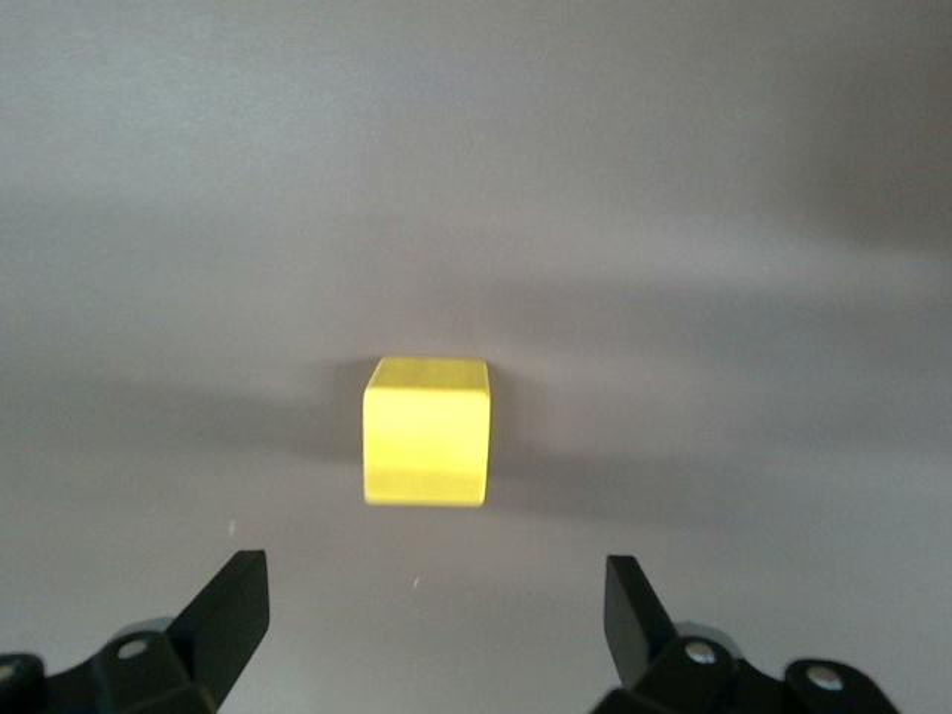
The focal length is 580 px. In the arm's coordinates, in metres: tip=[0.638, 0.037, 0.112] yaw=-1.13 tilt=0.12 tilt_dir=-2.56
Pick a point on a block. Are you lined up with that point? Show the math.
Block: pixel (427, 432)
Spot straight below the gripper: (447, 466)
Offset right in the image ≈ -0.007 m
Offset up in the image ≈ 0.015 m
Image right, in the arm's axes = (cos(yaw), sin(yaw)) = (cos(-1.13), sin(-1.13)) = (0.427, -0.904)
Image up, in the arm's axes = (-sin(yaw), cos(yaw)) = (0.904, 0.427)
Move = offset right * image right + offset up * image up = -0.007 * (0.427, -0.904) + 0.015 * (0.904, 0.427) = (0.011, 0.013) m
Target = tip + move = (0.638, 0.037) + (0.011, 0.013) = (0.649, 0.050) m
Distance to move = sqrt(0.011^2 + 0.013^2) = 0.017 m
Lined up (within 0.02 m)? 0.017 < 0.02, so yes
